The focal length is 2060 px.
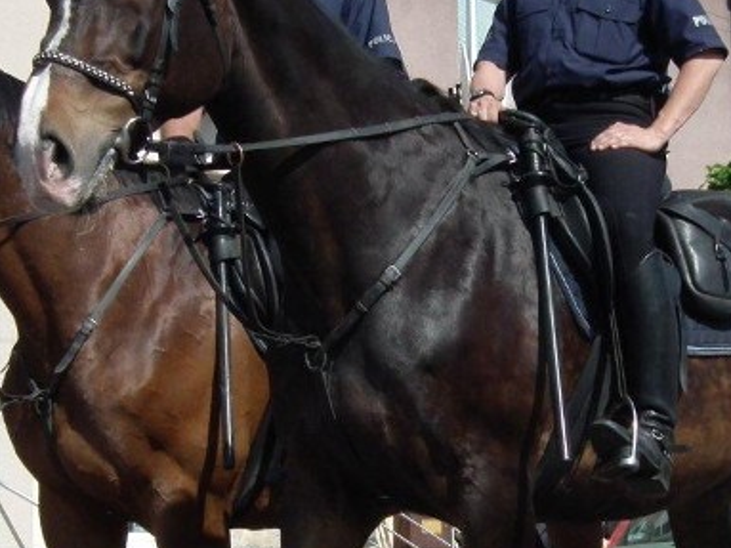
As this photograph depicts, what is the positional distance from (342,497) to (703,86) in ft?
5.97

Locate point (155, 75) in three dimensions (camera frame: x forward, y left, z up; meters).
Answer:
(4.85, 0.49, 0.46)

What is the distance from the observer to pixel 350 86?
5298 mm

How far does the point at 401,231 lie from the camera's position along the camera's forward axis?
5.17 meters

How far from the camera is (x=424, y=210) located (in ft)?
17.1

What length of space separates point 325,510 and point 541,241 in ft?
2.98

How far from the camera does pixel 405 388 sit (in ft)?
16.4

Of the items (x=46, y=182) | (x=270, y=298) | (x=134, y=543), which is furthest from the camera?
(x=134, y=543)

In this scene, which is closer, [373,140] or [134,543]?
[373,140]

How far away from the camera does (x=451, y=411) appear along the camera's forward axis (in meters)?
5.03

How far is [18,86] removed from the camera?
685 cm

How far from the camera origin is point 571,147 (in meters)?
6.09

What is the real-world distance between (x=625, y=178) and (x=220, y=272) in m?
1.32

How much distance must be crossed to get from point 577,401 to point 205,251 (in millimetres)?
1569

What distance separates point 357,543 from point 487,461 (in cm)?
41

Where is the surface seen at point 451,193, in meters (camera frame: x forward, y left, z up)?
(5.28, -0.22, 0.21)

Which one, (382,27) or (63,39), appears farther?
(382,27)

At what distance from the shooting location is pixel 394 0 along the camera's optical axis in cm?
2304

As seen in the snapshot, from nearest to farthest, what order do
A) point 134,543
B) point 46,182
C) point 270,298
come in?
1. point 46,182
2. point 270,298
3. point 134,543

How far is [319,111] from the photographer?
5.22m

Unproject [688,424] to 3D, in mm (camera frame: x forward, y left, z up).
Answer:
(6032, -949, -444)

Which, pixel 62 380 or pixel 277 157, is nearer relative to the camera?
pixel 277 157

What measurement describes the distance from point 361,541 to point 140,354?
1373 mm
